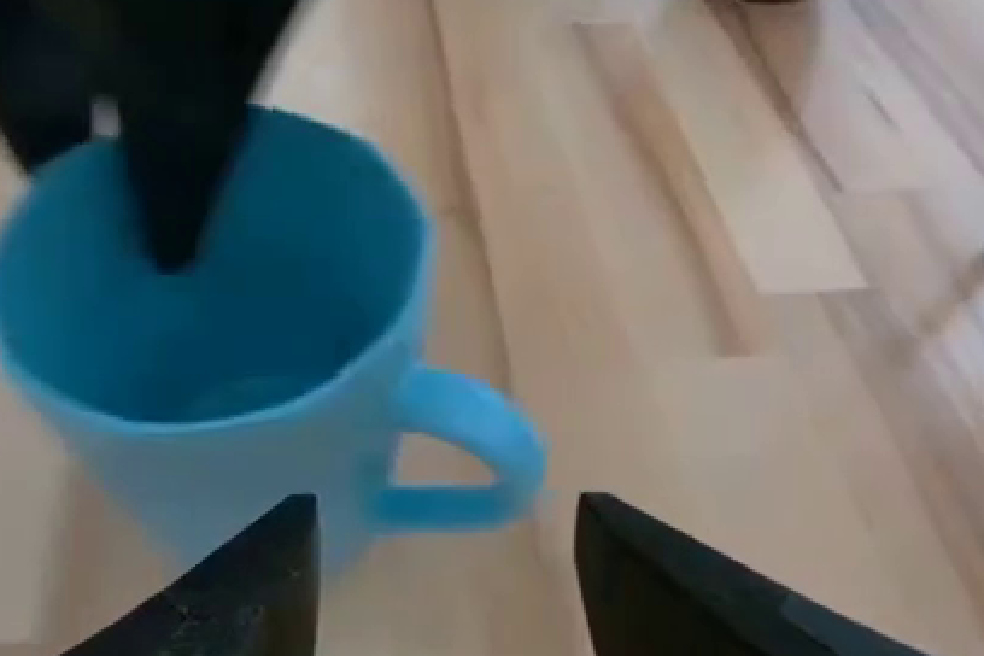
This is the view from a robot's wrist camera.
### The handle within 0.09 m of the fingers' ends? Write 1 for yes and 0 for no.
1

### Do I correct left or right to get aligned with the pale teal mug?
Left

### Along the gripper's pointing direction, how far is the fingertip plane from the pale teal mug in metres?
Roughly 0.110 m

